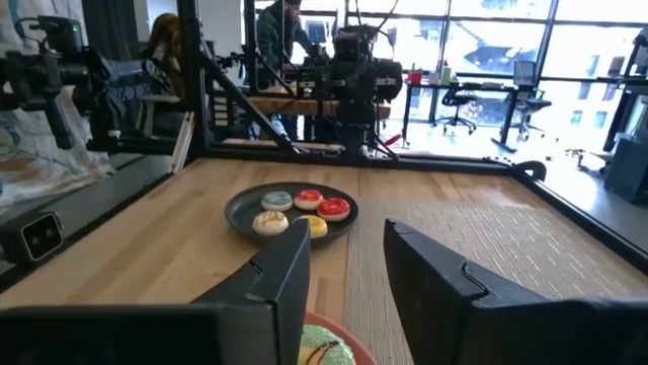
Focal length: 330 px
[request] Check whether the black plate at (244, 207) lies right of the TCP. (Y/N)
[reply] N.
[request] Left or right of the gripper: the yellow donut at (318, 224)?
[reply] I'm going with left.
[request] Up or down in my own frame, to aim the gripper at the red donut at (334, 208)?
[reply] The gripper should go down.
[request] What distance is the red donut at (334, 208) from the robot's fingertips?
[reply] About 15.4 inches.
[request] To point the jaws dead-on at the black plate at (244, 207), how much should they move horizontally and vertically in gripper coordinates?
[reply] Go 5.2 inches left and 6.2 inches down.
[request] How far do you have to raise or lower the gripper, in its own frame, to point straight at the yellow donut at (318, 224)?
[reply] Move 6.1 inches down.
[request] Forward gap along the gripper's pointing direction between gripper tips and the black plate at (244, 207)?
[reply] 14.5 inches forward.
